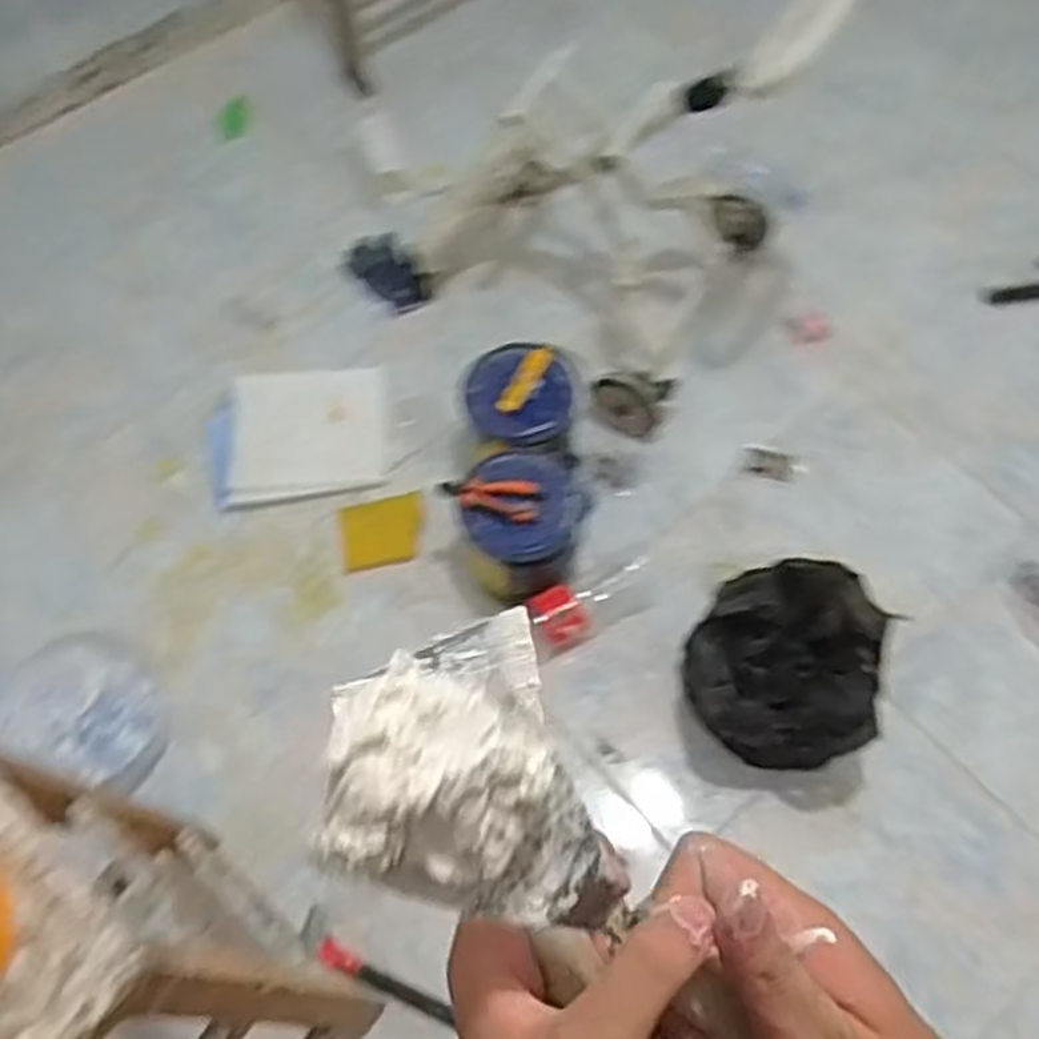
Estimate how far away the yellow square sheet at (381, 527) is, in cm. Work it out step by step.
Endpoints: (340, 539), (424, 521)
True size ≈ 13.9 cm
Apparent size = √((424 - 340)² + (539 - 521)²) = 86 px
Focal length ≈ 1010 px
Depth = focal length · true size / apparent size = 1010 · 13.9 / 86 = 163.2 cm
